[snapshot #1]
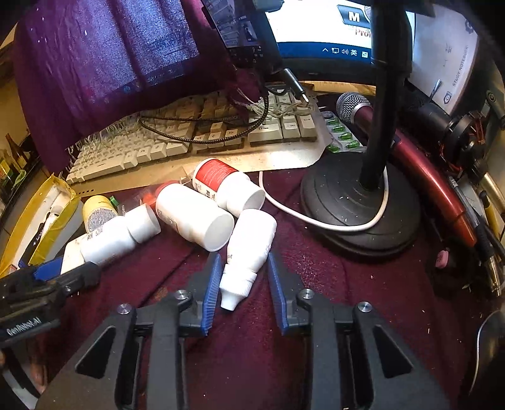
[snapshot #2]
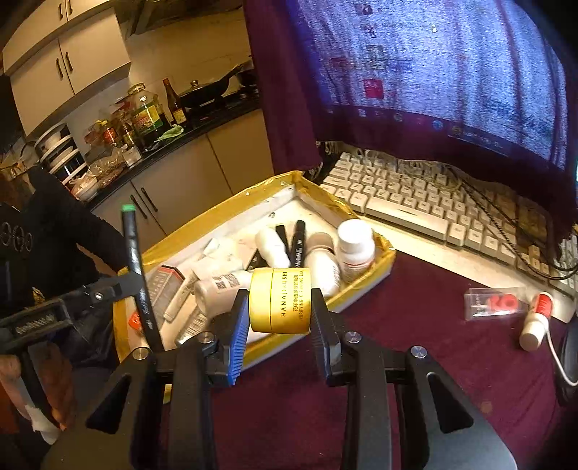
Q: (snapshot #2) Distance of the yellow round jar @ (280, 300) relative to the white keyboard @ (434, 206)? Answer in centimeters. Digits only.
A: 22.5
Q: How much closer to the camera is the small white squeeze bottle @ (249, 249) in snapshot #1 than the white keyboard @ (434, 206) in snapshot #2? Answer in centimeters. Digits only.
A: 10.3
